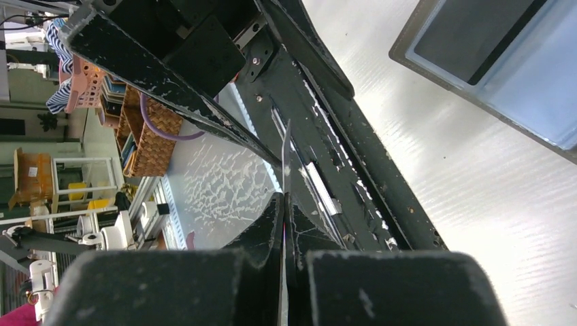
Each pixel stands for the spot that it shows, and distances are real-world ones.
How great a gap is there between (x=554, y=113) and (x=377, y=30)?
16.7cm

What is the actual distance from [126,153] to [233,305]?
74.2 centimetres

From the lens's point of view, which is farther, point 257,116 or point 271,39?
point 257,116

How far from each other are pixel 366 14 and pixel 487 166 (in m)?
0.188

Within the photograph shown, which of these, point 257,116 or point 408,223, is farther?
point 257,116

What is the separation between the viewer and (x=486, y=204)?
0.229 m

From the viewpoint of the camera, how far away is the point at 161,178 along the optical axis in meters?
0.733

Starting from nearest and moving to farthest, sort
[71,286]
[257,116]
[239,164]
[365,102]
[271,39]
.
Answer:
[71,286] < [365,102] < [271,39] < [257,116] < [239,164]

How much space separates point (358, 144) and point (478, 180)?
11.8 cm

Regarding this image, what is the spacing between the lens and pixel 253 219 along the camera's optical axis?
1.490 feet

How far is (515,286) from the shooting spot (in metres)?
0.217

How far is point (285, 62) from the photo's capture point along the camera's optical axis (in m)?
0.391

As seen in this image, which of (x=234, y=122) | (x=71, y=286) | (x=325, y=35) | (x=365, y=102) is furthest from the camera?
(x=325, y=35)

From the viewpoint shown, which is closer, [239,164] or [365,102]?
[365,102]

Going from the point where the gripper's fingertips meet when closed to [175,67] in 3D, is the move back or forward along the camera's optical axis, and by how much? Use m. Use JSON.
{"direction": "forward", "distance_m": 0.027}

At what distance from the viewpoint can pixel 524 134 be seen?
20.6cm

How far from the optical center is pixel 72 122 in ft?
15.490

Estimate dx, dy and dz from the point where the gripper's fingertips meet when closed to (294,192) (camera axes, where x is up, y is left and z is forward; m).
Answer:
(-0.020, -0.012, 0.232)

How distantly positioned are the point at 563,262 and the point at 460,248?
0.063m

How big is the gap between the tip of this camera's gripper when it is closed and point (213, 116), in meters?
0.060

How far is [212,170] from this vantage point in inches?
21.43

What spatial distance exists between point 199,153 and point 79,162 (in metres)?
4.450

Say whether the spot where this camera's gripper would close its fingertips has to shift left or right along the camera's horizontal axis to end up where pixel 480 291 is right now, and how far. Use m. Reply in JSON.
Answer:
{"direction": "right", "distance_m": 0.023}

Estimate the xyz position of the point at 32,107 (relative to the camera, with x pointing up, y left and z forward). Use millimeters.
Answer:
(868, 3908, 4473)

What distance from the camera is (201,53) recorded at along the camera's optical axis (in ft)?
0.594

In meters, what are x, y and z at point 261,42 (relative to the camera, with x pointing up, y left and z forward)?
(0.173, 0.036, 0.416)

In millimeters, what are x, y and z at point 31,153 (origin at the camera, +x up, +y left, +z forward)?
(143, 3319, 3789)
